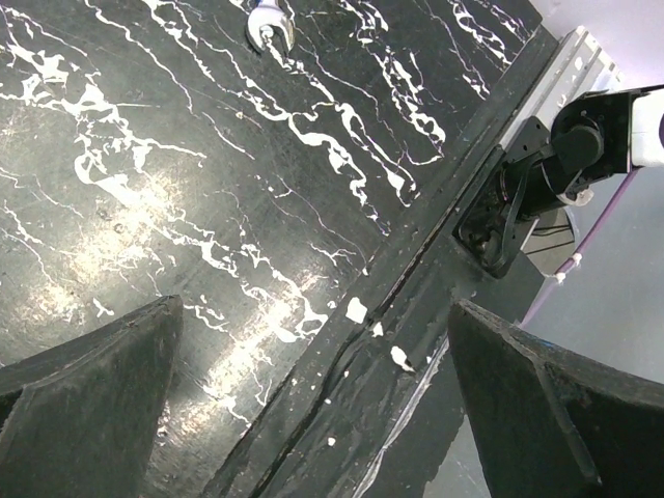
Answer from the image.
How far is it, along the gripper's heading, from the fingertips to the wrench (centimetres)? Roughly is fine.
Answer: 32 cm
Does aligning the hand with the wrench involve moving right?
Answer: No
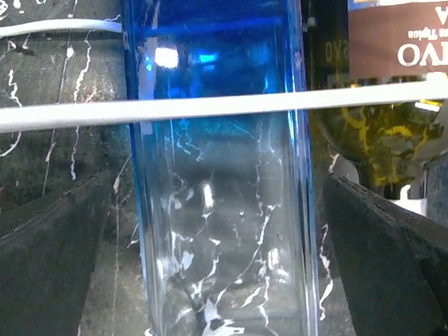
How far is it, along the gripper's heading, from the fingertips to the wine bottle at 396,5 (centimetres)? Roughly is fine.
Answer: 4 cm
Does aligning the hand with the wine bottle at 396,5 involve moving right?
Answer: Yes
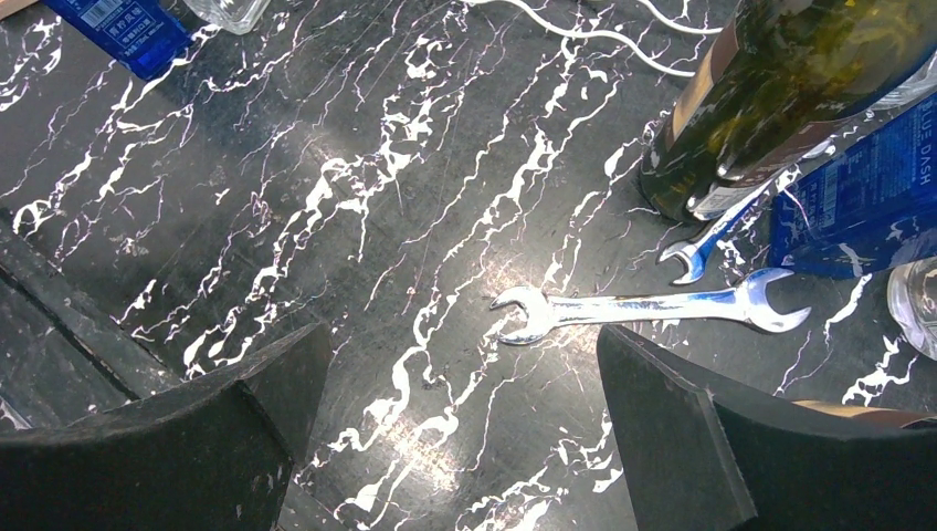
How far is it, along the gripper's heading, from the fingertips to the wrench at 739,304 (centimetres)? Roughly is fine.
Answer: 12 cm
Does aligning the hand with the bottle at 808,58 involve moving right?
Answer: Yes
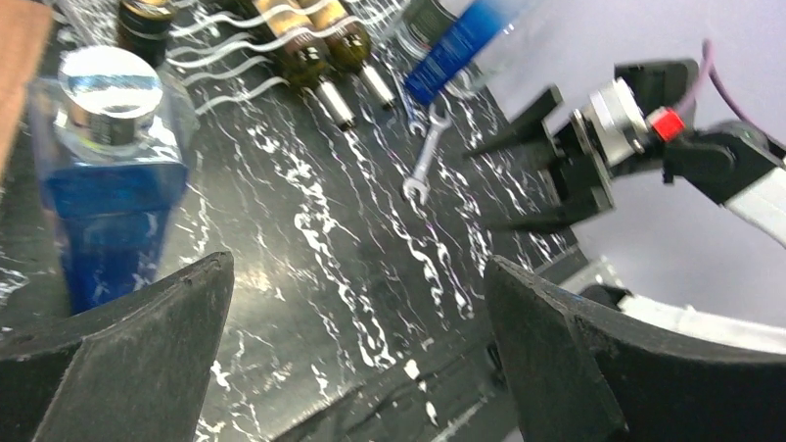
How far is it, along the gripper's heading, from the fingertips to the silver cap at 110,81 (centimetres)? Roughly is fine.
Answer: 6 cm
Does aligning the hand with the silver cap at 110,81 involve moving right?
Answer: No
